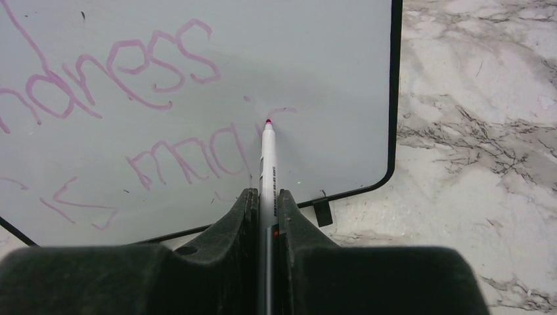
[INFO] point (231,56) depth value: 15.1 cm.
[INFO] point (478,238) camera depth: 25.1 cm.
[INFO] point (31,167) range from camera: 18.8 cm.
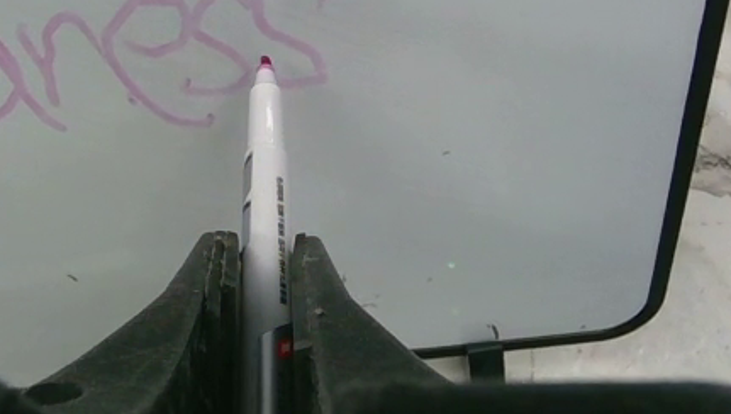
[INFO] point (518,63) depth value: 20.1 cm.
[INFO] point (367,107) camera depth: 20.6 cm.
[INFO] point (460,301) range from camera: 26.1 cm.
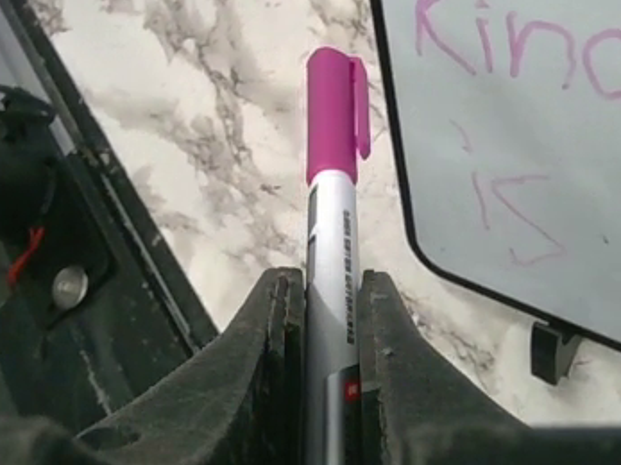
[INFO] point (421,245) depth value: 37.6 cm.
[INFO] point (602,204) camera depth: 28.4 cm.
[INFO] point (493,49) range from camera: 27.5 cm.
